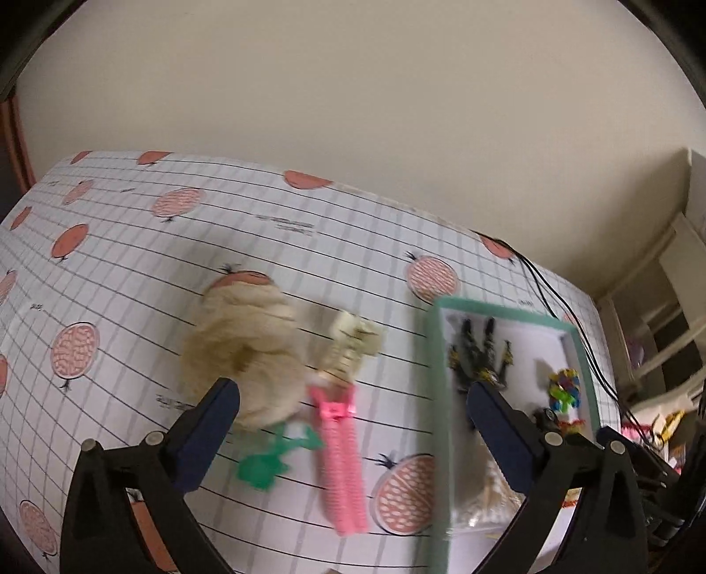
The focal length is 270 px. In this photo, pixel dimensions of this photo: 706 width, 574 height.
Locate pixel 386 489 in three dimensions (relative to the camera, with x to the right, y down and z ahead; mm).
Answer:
(25, 136, 164)

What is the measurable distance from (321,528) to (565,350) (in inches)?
13.81

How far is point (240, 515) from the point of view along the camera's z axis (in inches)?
5.15

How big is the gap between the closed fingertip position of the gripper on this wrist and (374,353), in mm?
50

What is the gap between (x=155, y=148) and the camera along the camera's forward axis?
33.0cm

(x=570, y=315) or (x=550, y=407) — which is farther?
(x=570, y=315)

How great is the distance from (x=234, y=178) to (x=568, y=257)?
583 mm

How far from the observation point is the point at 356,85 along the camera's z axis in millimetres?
263

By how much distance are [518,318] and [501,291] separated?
0.190 ft

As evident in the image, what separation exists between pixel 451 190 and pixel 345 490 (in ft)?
1.263

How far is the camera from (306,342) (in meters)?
0.217

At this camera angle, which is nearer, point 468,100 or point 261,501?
point 261,501

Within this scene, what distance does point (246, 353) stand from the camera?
165mm

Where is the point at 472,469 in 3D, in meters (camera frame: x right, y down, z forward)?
(0.101, 0.138, 0.179)

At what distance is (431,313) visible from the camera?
23.7cm

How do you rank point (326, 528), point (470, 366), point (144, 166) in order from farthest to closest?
1. point (144, 166)
2. point (470, 366)
3. point (326, 528)

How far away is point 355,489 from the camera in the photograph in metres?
0.143

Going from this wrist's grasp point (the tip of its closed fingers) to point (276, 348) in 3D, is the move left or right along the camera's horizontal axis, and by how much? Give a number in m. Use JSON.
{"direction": "left", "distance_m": 0.050}

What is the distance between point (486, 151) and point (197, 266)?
385mm

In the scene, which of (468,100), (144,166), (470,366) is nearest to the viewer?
(470,366)

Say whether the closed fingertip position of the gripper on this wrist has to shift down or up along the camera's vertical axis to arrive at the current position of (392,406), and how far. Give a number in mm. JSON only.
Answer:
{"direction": "down", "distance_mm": 47}

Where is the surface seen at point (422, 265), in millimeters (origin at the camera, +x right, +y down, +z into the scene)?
(80, -43, 298)

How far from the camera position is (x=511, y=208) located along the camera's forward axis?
0.355 meters

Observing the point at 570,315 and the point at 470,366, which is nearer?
the point at 470,366

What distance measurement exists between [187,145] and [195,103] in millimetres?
72

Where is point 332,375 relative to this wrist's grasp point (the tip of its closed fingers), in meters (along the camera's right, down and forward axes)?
(-0.014, 0.017, 0.060)

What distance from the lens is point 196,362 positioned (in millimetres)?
154
